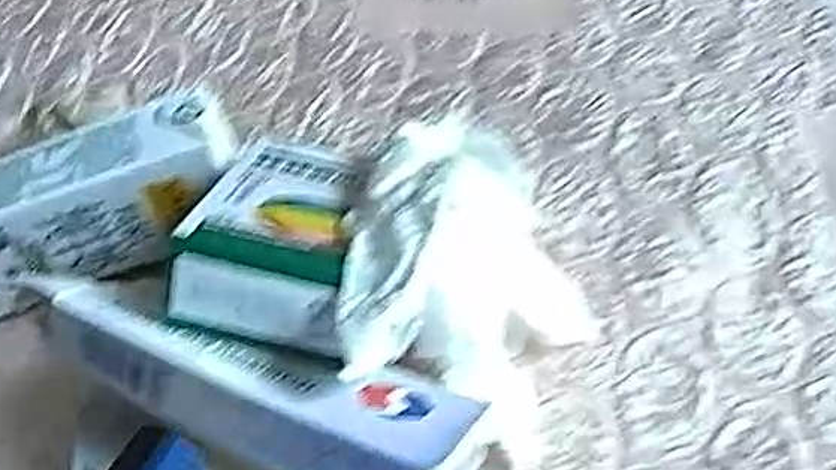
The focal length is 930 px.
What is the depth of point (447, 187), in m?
0.24
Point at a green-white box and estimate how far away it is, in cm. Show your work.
Location: (262, 249)
Edge pixels: (175, 233), (345, 253)
Apparent span = √((345 - 175)² + (253 - 233)²) = 171 px
Real span ≈ 4.2 cm
Distance from the camera = focal length · real span / apparent span = 930 · 4.2 / 171 = 22.8 cm
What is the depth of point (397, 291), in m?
0.21
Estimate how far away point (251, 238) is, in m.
0.22
